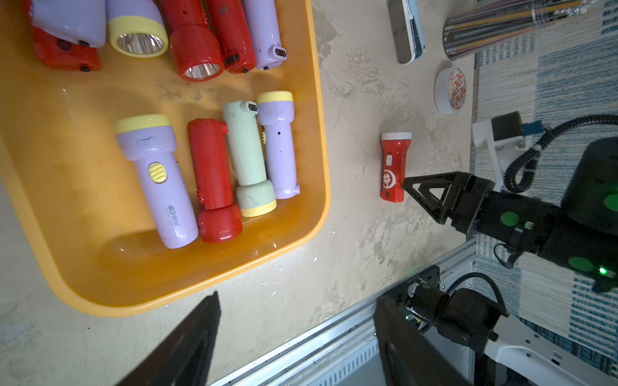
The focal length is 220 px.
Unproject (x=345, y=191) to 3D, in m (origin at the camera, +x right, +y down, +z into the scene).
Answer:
(0.076, 0.005, 0.360)

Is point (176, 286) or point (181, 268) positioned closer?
point (176, 286)

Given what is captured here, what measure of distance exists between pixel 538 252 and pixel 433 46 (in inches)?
15.55

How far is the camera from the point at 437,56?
45.3 centimetres

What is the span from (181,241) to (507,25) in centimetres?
62.9

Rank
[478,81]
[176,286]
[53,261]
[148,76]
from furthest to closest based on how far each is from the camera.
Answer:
[478,81] > [148,76] > [176,286] > [53,261]

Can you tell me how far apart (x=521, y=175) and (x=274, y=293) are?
0.35 metres

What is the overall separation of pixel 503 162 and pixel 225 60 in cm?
35.5

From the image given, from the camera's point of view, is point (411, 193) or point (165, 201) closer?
point (165, 201)

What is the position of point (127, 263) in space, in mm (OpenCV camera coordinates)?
(-170, 70, 214)

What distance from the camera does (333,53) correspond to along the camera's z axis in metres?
0.32

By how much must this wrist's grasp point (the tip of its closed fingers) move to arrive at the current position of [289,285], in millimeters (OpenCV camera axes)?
(-16, 86, 226)

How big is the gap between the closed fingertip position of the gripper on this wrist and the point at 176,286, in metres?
0.15

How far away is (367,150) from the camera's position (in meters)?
0.38

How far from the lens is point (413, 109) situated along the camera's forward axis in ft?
1.41

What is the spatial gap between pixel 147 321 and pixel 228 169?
0.587 feet

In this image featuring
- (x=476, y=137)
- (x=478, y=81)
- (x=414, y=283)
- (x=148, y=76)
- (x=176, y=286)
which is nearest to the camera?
(x=176, y=286)

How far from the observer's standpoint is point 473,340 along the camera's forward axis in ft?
1.18

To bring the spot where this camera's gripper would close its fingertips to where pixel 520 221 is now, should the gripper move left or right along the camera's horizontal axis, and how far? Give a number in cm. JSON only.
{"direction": "right", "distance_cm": 25.9}

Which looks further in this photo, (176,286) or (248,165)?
(248,165)

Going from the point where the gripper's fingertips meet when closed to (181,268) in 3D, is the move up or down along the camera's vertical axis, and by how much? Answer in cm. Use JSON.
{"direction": "down", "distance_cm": 2.5}

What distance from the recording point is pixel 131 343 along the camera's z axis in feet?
0.76

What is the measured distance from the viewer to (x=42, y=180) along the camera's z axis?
15.9 centimetres

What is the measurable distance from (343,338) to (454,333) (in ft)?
0.64

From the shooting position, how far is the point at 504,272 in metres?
0.60

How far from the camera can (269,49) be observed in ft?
0.78

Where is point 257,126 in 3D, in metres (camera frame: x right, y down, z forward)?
(-0.048, -0.065, 0.245)
